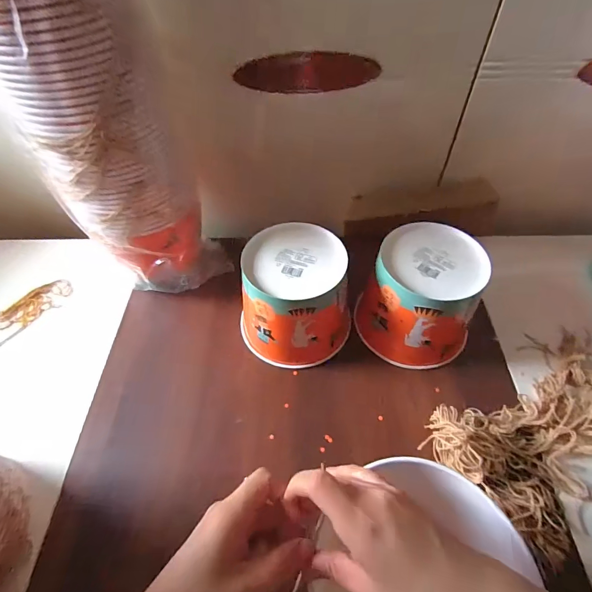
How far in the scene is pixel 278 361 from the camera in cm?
49.7

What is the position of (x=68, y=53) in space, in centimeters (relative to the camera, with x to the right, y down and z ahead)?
(-20.4, -21.7, 32.8)

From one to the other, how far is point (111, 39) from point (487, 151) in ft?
2.439

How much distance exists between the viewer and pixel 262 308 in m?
0.448

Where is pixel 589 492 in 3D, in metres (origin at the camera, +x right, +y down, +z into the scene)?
(0.330, 0.221, 0.411)

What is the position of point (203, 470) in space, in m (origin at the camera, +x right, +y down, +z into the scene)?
(-0.107, 0.200, 0.421)

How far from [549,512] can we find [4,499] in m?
0.566

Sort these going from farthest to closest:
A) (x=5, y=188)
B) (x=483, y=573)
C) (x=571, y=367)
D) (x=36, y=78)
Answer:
(x=5, y=188), (x=571, y=367), (x=36, y=78), (x=483, y=573)

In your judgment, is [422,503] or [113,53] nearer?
[422,503]

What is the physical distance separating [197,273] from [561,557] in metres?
0.564

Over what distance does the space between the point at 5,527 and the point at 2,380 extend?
10.33 inches

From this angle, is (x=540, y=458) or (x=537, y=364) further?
(x=537, y=364)

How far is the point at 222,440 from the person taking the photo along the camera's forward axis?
17.43 inches

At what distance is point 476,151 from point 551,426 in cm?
60.2

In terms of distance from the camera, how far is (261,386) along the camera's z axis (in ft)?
1.593

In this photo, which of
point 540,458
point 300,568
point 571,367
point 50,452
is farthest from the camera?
point 50,452

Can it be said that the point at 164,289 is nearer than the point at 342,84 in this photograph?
No

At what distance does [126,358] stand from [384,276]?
36.8 cm

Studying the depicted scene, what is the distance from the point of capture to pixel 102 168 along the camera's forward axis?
40.8 centimetres

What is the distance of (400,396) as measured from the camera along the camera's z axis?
1.606 feet

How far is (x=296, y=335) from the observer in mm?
458

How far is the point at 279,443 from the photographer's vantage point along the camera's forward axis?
1.490ft

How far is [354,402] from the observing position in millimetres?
491
